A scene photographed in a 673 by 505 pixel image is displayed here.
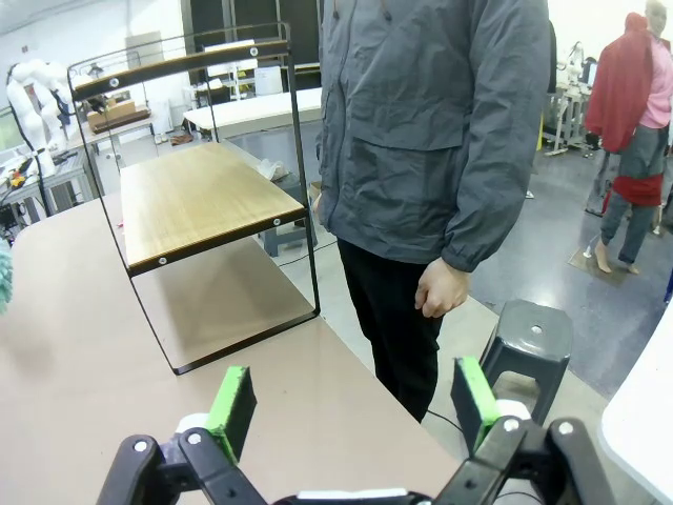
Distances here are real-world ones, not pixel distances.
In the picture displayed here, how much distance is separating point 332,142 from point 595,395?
1.395m

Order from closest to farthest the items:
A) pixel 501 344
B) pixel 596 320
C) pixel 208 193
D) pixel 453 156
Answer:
1. pixel 208 193
2. pixel 453 156
3. pixel 501 344
4. pixel 596 320

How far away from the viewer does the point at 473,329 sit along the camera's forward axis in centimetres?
158.7

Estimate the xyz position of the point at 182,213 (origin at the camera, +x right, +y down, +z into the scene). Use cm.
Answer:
(-18.8, -6.1, 43.4)

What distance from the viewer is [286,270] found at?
2159 mm

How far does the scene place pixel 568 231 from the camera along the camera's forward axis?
2.273 meters

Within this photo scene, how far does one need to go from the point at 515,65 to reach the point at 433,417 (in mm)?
1144

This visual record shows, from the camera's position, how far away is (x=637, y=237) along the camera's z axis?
5.469 feet

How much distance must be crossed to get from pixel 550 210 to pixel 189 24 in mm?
6018

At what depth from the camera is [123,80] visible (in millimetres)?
256

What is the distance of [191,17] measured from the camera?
16.707 ft

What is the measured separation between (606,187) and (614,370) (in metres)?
1.789

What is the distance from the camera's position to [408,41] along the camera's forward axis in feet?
1.485

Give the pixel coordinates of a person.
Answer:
(431,117)

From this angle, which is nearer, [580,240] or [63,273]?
[63,273]

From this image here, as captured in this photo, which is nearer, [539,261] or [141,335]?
[141,335]

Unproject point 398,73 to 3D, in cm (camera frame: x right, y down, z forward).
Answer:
(8.6, -26.7, 48.3)

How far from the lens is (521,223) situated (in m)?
2.402
